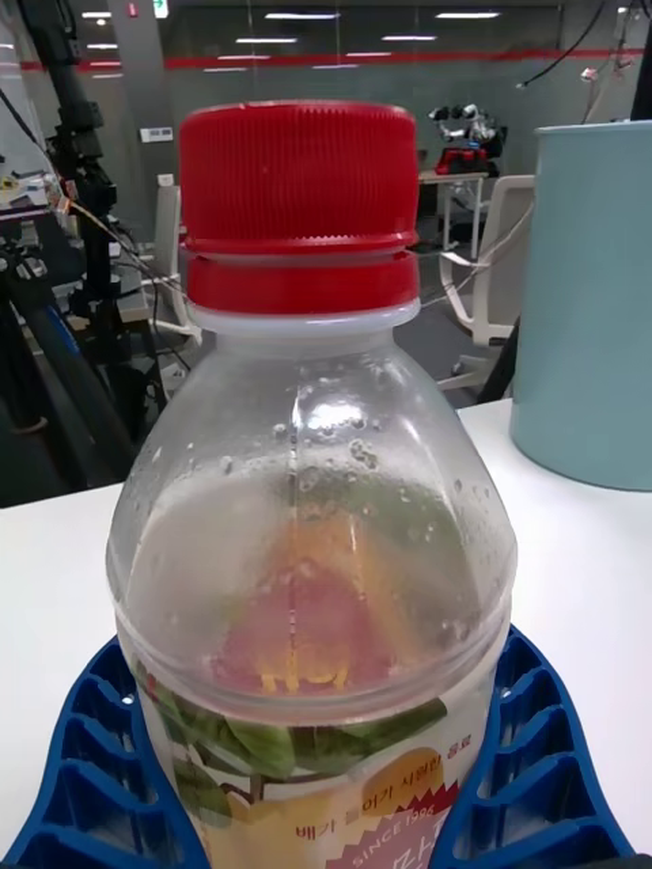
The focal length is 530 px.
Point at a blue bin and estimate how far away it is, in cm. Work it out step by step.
Pixel: (584, 298)
Edges: (580, 125), (580, 482)
Size in the image = 482 - 125 = 357 px
Real size ≈ 22.6 cm
Depth = focal length · real size / size in the image = 530 · 22.6 / 357 = 33.6 cm
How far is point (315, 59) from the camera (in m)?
6.072
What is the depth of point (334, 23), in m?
6.000
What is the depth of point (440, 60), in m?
6.380
